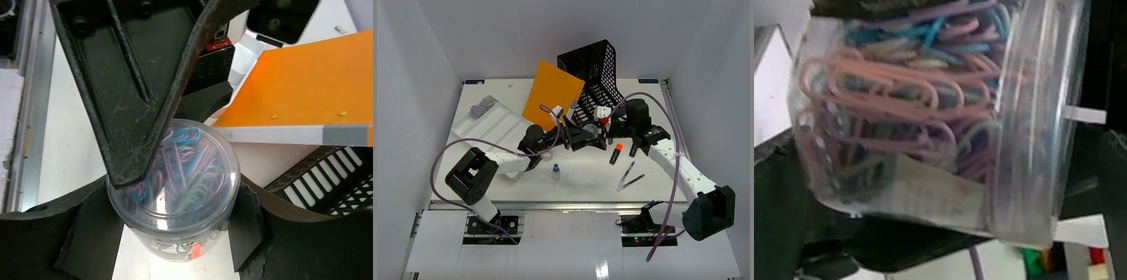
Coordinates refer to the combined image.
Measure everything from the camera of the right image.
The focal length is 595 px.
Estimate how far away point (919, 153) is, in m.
0.109
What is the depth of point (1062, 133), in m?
0.109
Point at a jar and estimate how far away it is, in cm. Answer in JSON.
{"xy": [943, 114], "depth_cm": 10.6}
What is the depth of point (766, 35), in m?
0.677
